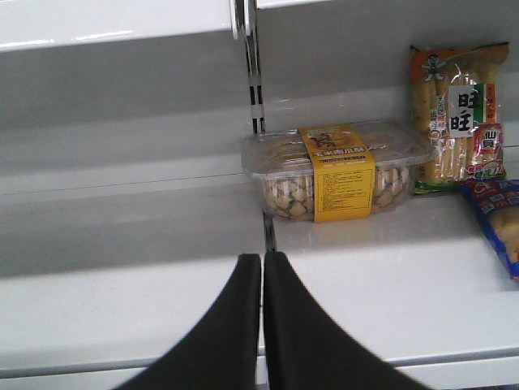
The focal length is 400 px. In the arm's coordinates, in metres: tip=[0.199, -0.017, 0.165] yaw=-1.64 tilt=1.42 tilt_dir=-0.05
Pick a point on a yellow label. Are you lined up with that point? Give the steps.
Yellow label: at (343, 162)
Where the gripper would land, going straight down: below the picture
Error right in the picture ≈ 0.093 m
Error up in the picture ≈ 0.334 m
Picture right, in the arm's axes = (cos(yaw), sin(yaw)) = (cos(-1.64), sin(-1.64)) = (-0.069, -0.998)
Picture up, in the arm's axes = (-sin(yaw), cos(yaw)) = (0.998, -0.069)
Move = error right * picture right + error up * picture up = 0.093 * (-0.069, -0.998) + 0.334 * (0.998, -0.069) = (0.327, -0.116) m
Target = tip + move = (0.199, -0.017) + (0.327, -0.116) = (0.526, -0.133) m
Distance to move = sqrt(0.327^2 + (-0.116)^2) = 0.347 m
Lined up (within 0.02 m)? 0.347 >= 0.02, so no
